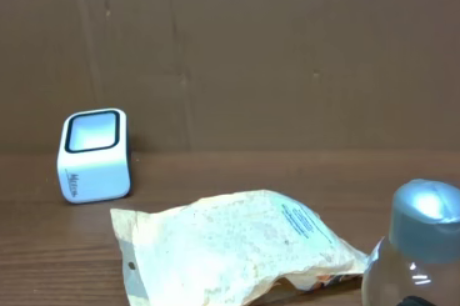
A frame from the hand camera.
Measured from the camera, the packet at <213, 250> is 13.4 inches away.
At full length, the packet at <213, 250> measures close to 7.4 inches.
